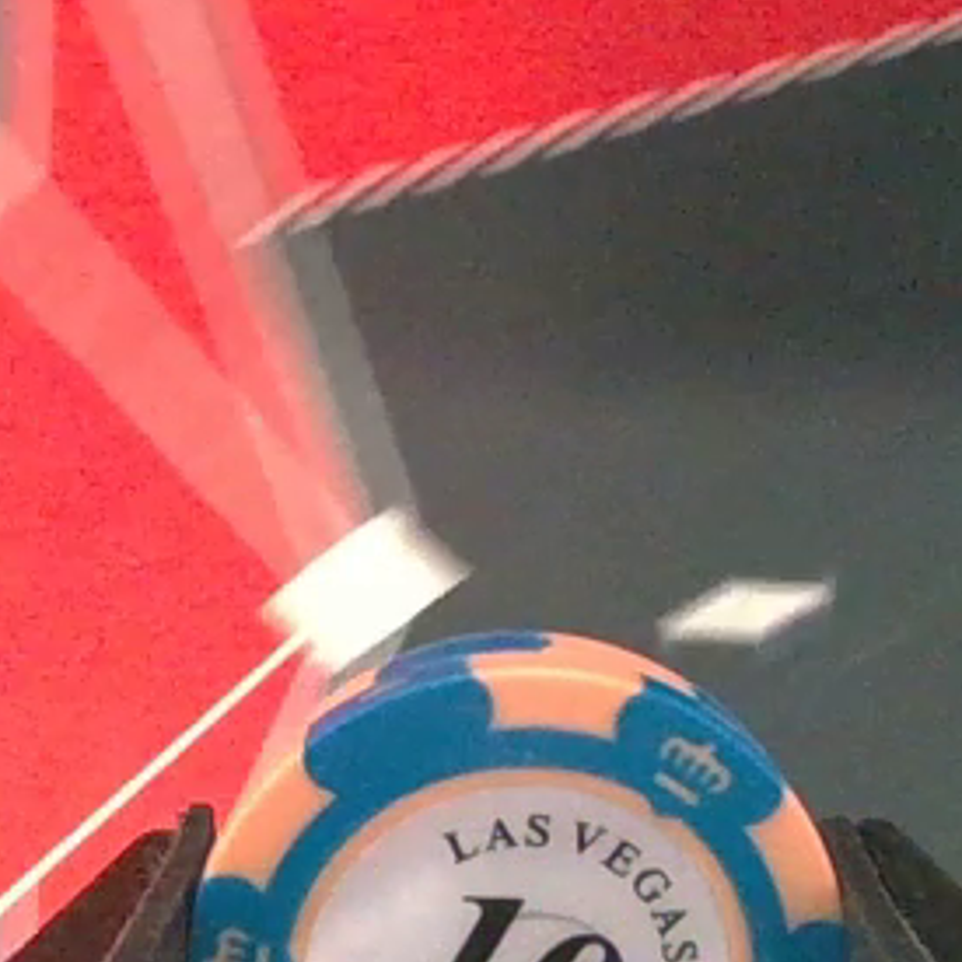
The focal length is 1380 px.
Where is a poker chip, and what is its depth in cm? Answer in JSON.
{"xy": [522, 921], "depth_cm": 7.9}
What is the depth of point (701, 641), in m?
0.164
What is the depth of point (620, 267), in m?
0.158
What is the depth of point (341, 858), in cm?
7.8
